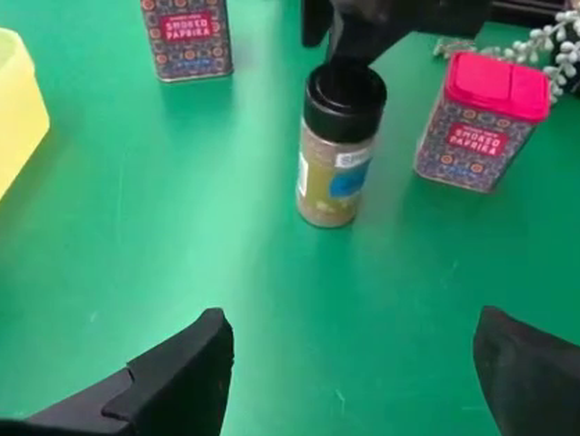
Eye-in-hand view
The Euclidean distance from the gripper fingertips to the spice jar near 344,96 is 16.2 cm.
